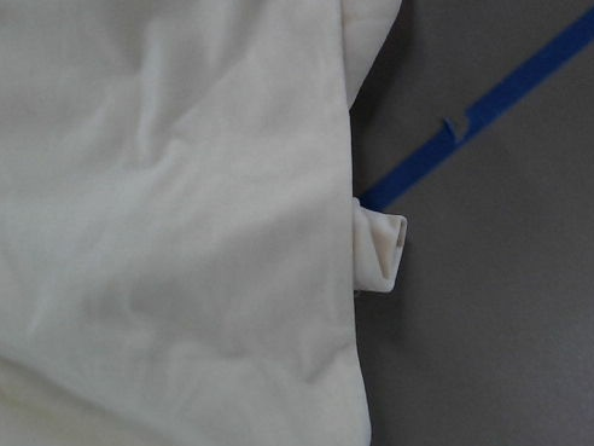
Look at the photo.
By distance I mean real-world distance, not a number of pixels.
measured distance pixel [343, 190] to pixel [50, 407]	13.8cm
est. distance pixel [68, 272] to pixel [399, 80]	14.3cm
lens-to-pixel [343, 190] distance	20.0cm
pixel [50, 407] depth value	21.2cm
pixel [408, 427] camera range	21.7cm
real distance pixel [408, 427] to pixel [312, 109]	12.9cm
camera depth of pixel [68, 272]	20.7cm
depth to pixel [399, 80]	21.5cm
